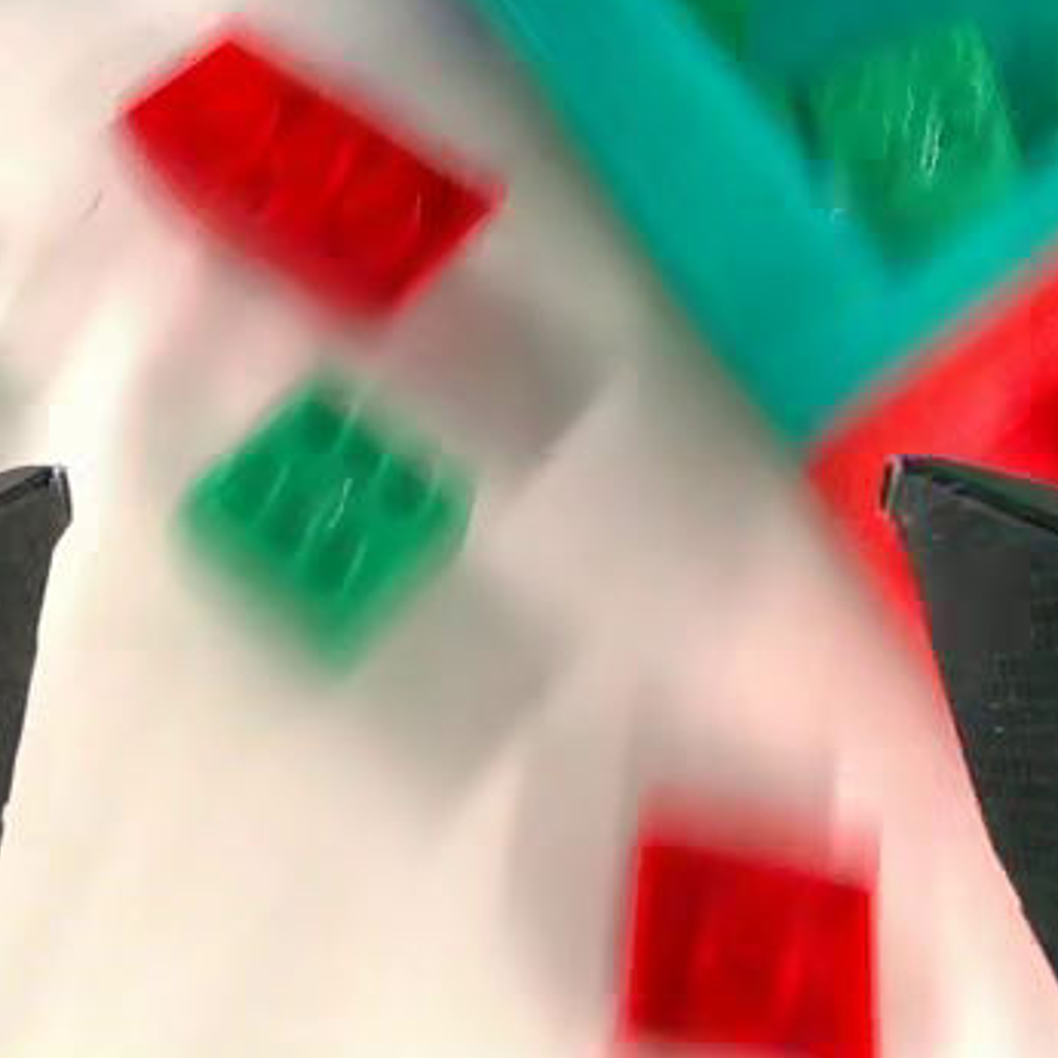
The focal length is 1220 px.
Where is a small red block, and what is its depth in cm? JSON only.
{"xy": [749, 958], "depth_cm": 16.1}
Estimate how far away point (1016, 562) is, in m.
0.09
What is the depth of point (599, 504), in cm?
20.5
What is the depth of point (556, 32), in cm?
23.0
